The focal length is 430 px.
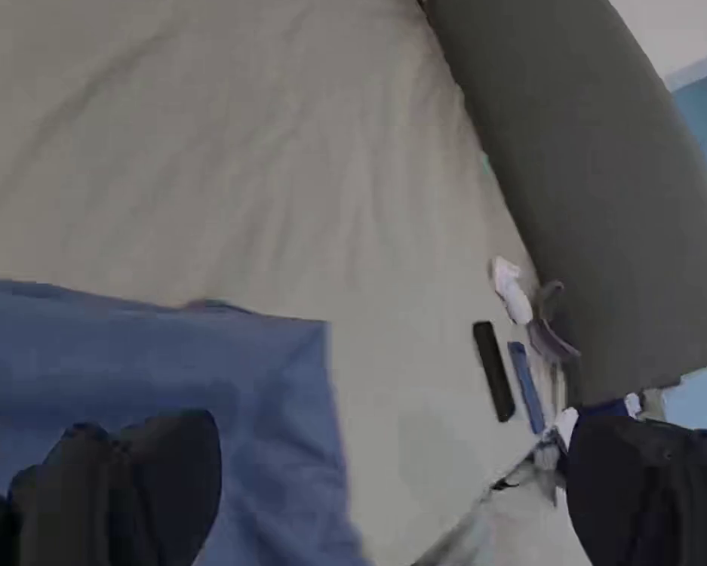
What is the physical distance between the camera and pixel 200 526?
8.9cm

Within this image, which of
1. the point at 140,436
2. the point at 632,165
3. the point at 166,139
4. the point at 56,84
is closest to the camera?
the point at 140,436

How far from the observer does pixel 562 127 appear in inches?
35.86

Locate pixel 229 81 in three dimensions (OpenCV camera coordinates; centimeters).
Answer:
(-11.4, -17.4, 34.2)

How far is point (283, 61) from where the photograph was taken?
0.42 meters

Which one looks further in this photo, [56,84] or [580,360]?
[580,360]

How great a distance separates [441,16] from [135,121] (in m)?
1.23

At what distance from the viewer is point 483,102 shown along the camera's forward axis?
1049mm

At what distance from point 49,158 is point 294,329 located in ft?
0.67

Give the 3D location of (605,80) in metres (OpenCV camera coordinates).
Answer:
(0.614, -0.485, 0.843)

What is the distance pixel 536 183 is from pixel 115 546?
3.451 feet

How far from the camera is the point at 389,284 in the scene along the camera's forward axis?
451 mm

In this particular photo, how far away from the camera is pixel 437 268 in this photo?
56.0cm

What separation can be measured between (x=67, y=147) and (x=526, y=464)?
98.5cm

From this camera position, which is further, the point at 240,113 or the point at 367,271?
the point at 367,271

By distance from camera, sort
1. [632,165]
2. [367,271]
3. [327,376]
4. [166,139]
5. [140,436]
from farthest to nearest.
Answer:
[632,165]
[367,271]
[327,376]
[166,139]
[140,436]

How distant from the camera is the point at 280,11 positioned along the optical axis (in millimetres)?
444

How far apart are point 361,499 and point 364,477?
1.9 cm

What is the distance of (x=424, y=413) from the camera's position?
423 millimetres

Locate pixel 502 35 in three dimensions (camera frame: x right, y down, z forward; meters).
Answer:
(0.412, -0.695, 1.019)

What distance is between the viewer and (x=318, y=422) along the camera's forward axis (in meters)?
0.30

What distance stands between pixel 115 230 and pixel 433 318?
1.220 feet
